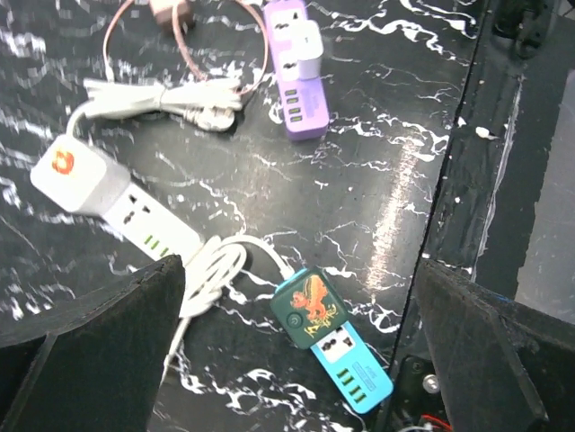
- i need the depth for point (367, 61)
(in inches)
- 18.6 inches
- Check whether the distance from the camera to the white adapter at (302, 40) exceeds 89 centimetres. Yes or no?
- no
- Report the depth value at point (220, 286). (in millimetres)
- 407 millimetres
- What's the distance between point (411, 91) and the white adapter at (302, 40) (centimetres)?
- 15.4 centimetres
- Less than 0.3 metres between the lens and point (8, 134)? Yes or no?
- no
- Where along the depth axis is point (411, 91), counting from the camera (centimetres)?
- 46.8 centimetres
